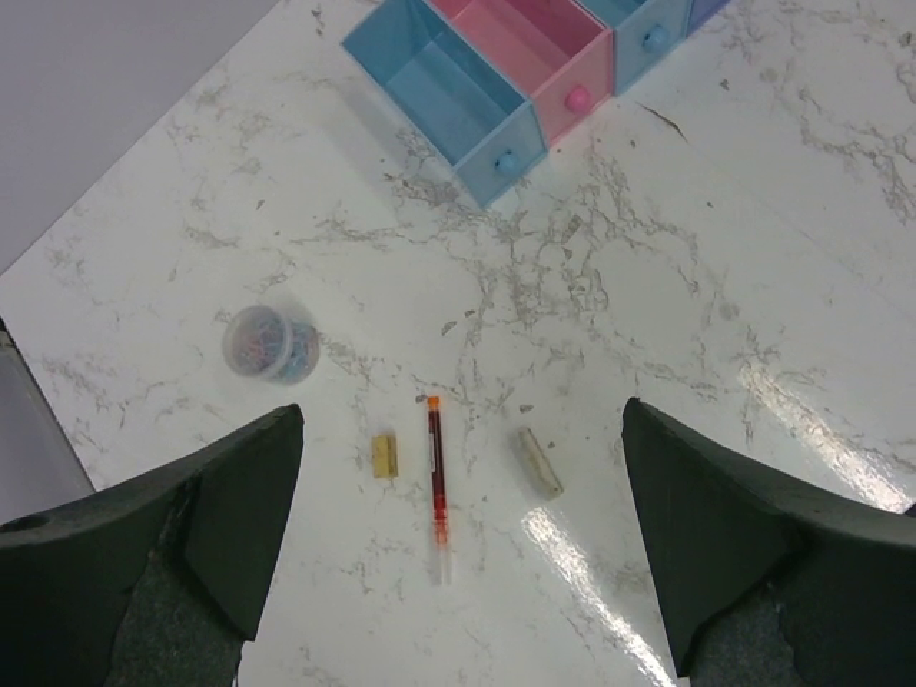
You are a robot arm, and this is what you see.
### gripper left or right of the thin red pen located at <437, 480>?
right

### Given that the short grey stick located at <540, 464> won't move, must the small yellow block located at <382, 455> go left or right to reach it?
right

